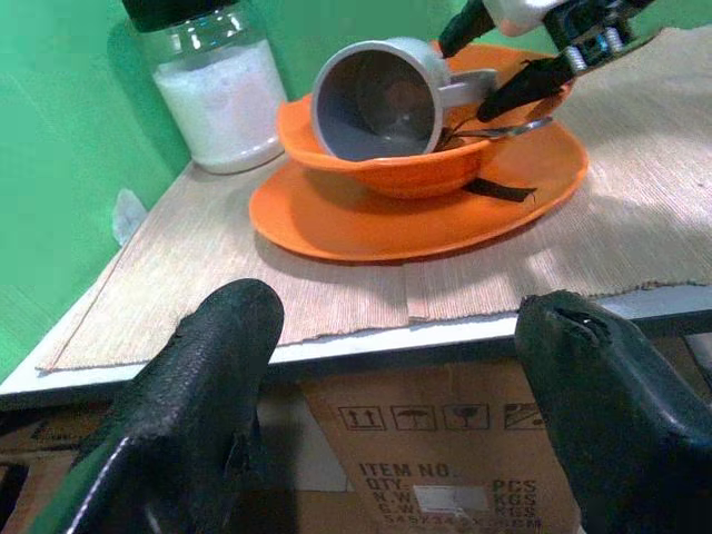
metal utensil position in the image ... column 501, row 130
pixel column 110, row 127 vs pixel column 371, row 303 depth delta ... 12.0 cm
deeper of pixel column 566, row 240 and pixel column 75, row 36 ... Pixel column 75, row 36
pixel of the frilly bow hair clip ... Not in this picture
